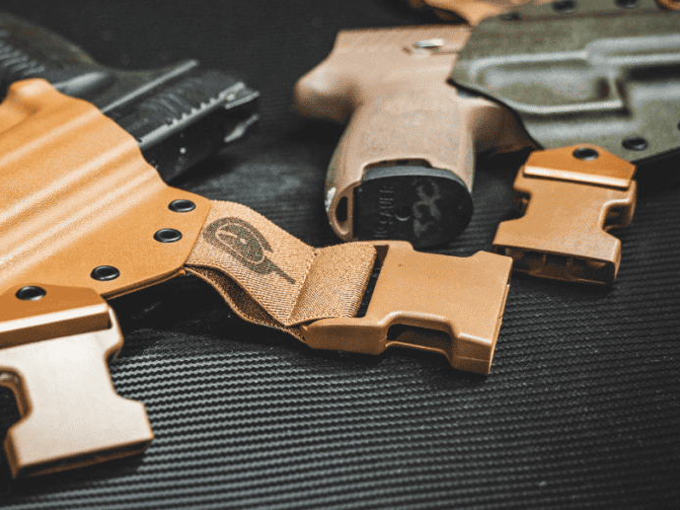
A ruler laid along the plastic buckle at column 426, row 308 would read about 0.066 m.
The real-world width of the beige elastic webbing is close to 0.031 m.
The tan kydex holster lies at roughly 0.439 m from the camera.
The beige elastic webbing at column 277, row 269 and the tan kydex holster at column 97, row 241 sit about 0.061 m from each other.
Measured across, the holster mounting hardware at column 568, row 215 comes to 0.051 m.
